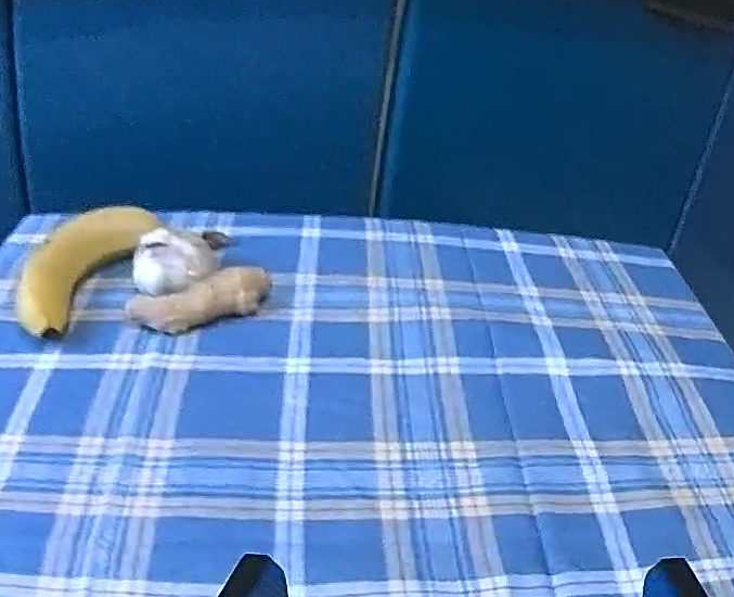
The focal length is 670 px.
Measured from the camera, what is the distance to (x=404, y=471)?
319 mm

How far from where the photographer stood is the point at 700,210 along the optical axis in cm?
90.4

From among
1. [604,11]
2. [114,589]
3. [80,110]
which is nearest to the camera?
[114,589]

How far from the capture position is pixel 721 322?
1.081 metres

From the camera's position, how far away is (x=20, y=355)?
370 millimetres

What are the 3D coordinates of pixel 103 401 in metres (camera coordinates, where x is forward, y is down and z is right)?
(0.343, 0.051, -0.145)

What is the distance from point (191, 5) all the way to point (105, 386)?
0.388m

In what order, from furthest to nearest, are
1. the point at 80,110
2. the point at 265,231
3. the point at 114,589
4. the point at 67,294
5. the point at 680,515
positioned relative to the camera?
the point at 80,110 > the point at 265,231 > the point at 67,294 > the point at 680,515 > the point at 114,589

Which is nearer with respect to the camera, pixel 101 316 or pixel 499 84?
pixel 101 316

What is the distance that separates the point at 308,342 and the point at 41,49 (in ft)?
1.341

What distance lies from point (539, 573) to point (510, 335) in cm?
17.5

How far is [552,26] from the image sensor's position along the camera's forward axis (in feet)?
2.232

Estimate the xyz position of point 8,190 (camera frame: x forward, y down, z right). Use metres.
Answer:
(0.606, -0.119, -0.366)

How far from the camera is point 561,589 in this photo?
26.2cm

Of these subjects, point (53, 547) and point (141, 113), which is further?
point (141, 113)

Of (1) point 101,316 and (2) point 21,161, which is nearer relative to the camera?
(1) point 101,316

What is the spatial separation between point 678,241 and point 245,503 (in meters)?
0.841

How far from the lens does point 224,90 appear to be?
630 millimetres

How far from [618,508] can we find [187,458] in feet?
0.710

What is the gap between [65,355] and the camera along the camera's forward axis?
14.73 inches

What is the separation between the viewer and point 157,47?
23.03 inches

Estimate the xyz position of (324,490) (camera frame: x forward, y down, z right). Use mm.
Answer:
(306, 89, -21)

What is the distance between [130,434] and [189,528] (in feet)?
0.227
